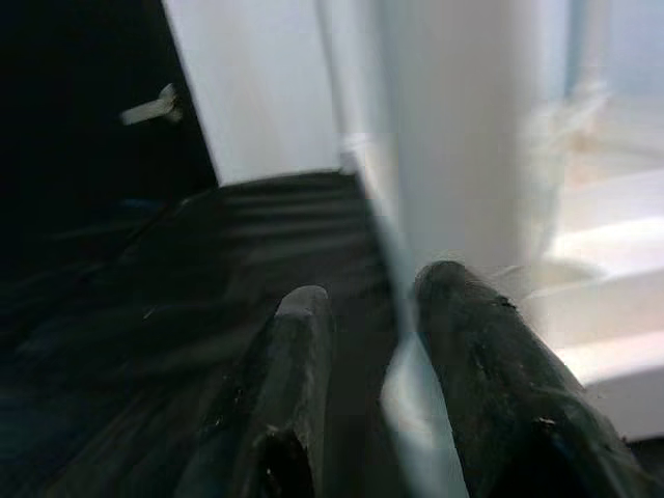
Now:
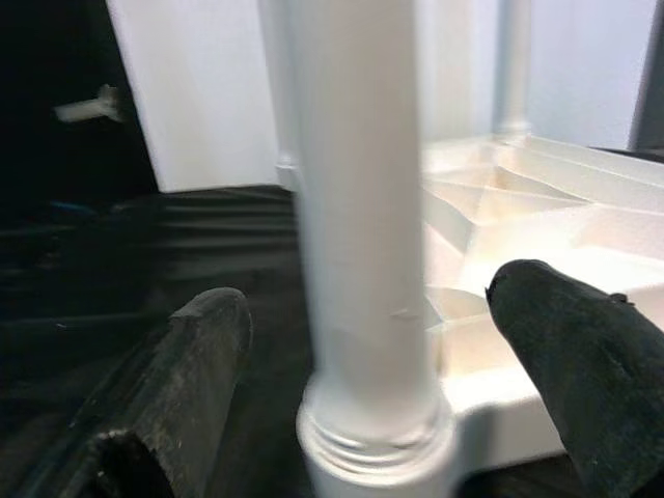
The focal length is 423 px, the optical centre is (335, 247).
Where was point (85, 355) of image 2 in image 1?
[173, 341]
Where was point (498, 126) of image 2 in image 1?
[573, 91]
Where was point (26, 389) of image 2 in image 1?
[124, 373]
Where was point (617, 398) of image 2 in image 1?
on the gripper
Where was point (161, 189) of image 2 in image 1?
[221, 181]
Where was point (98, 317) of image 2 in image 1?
[179, 305]
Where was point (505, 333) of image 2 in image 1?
on the gripper
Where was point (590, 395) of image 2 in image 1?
on the gripper
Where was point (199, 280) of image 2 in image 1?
[271, 266]
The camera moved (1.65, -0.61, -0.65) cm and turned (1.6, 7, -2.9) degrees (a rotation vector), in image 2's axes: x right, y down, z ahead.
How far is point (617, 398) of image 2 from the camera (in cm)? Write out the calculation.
In image 1: it moves with the camera, so can't triangulate
Depth by eye: about 6.2 cm
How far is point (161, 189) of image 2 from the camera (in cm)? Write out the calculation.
In image 1: (221, 181)
Lens distortion: small
Corrected for the turn = (221, 181) rotated by (-1.6, -7, 2.9) degrees = (167, 183)
Shift in x = 167 - 161 = 6 px, too small to triangulate
Depth by eye: about 68.1 cm
